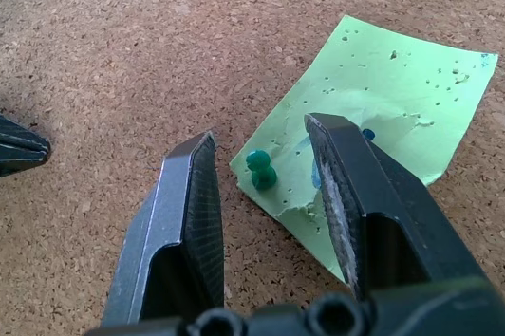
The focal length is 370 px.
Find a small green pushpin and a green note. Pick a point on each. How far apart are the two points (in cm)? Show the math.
Small green pushpin: at (259, 170), depth ≈ 10.9 cm
Green note: at (389, 98), depth ≈ 11.9 cm
Gap across the image ≈ 4.8 cm
Depth gap = 11.9 - 10.9 = 1.0 cm
Total distance = √(gap across the image² + depth gap²) = √(4.8² + 1.0²) = 4.9 cm
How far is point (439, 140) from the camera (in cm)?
10.9
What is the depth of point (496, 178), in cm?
10.3
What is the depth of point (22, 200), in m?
0.131
